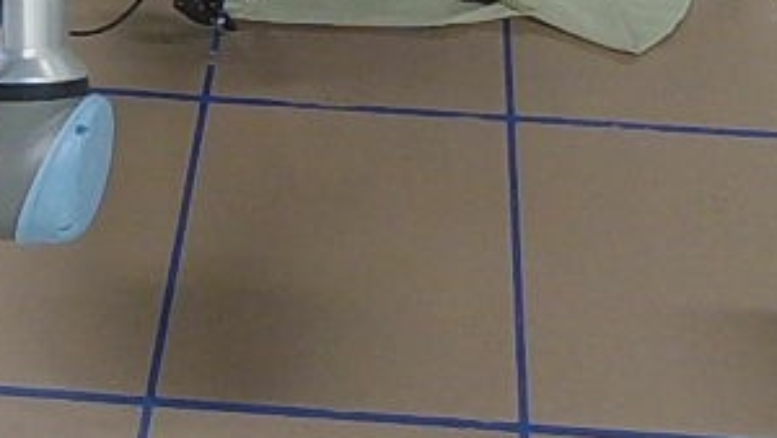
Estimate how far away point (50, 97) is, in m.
0.703
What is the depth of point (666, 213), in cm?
115.6
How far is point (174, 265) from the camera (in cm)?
111.5
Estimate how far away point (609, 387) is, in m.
1.030
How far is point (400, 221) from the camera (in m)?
1.148
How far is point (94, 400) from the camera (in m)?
1.019
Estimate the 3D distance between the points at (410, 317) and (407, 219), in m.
0.128
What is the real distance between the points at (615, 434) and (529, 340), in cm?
12.9
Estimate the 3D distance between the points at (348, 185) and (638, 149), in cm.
37.3
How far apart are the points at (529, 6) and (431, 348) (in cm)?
51.7
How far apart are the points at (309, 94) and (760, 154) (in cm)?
57.6
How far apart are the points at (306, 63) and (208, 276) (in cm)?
33.0
